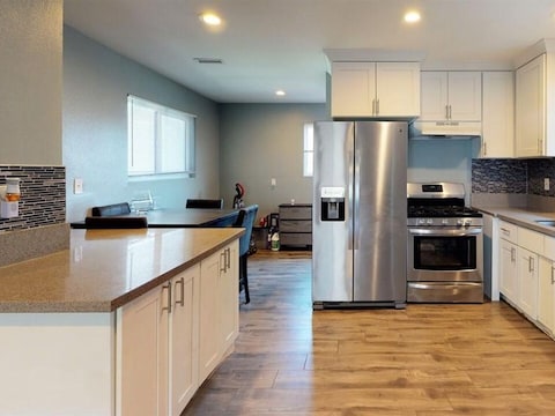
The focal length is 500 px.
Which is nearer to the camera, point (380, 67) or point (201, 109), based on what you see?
point (380, 67)

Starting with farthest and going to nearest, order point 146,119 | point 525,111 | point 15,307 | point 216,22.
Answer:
point 146,119 → point 525,111 → point 216,22 → point 15,307

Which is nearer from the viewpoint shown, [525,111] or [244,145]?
[525,111]

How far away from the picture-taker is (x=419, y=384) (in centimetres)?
279

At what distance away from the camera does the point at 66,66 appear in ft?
12.8

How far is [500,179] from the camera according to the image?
5.15 meters

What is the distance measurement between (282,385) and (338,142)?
89.7 inches

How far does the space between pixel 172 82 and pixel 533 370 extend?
197 inches

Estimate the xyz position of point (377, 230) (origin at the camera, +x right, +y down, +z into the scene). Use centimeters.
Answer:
(90, 20, 443)

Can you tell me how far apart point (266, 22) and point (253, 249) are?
4447 mm

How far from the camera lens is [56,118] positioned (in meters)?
2.26

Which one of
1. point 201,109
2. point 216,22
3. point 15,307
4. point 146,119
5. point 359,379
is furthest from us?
point 201,109

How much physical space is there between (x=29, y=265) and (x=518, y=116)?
4410mm

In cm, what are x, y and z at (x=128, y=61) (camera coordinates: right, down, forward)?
(-146, -144, 498)

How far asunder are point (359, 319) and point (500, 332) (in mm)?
1103

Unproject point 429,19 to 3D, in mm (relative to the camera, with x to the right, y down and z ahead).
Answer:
(1101, -1368, 3543)

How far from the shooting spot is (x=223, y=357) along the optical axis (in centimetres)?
278

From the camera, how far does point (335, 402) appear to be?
2.59 m

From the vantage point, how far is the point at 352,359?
3.18m

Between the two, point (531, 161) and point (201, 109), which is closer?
point (531, 161)

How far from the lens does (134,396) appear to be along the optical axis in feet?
5.22

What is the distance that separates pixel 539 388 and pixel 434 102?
2.98m

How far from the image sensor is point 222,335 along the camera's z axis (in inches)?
108
